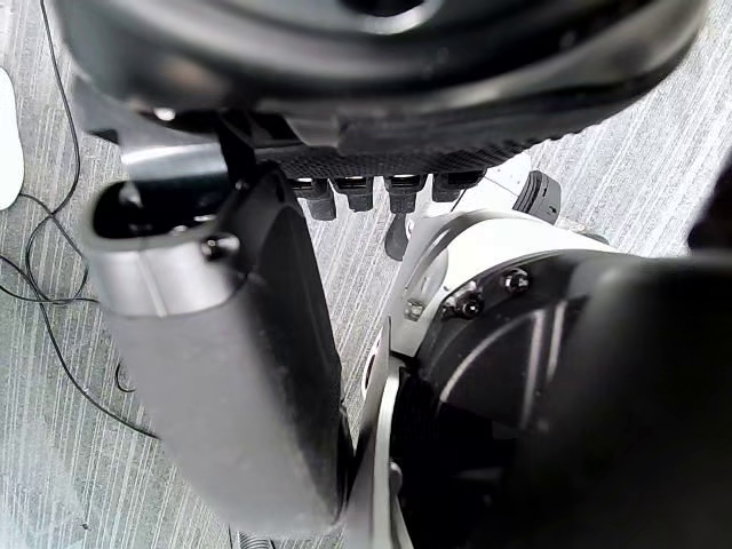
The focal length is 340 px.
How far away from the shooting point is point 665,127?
57.4 cm

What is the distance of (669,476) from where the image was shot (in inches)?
2.04

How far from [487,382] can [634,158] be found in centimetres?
68.9

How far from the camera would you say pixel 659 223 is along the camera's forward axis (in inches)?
23.98

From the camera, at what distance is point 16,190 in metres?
0.755

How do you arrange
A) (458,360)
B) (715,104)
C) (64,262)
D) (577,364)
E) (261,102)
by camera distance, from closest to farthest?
(261,102) → (577,364) → (458,360) → (715,104) → (64,262)

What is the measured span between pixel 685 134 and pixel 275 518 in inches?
31.55

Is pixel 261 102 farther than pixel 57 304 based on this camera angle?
No

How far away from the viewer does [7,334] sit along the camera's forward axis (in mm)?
834

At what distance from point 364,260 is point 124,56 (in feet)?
2.147

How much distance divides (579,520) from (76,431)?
116.6 cm

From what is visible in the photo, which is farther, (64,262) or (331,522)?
(64,262)

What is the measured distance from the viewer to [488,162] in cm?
8.9

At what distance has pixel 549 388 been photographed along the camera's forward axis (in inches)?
3.06

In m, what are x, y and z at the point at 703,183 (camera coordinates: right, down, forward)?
(0.575, -0.169, 0.586)

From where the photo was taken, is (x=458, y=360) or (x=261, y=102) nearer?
(x=261, y=102)

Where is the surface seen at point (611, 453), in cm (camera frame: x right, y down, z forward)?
(4.3, 3.1, 6.1)

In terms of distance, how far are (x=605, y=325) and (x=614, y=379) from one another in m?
0.011

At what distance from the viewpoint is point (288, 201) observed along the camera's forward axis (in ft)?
0.216

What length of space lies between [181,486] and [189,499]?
0.039 m

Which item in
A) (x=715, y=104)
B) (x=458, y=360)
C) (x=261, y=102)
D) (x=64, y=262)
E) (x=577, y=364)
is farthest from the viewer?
(x=64, y=262)

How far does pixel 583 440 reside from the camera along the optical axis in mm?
67

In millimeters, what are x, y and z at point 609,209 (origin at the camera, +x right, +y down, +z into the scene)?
(424, -127, 613)
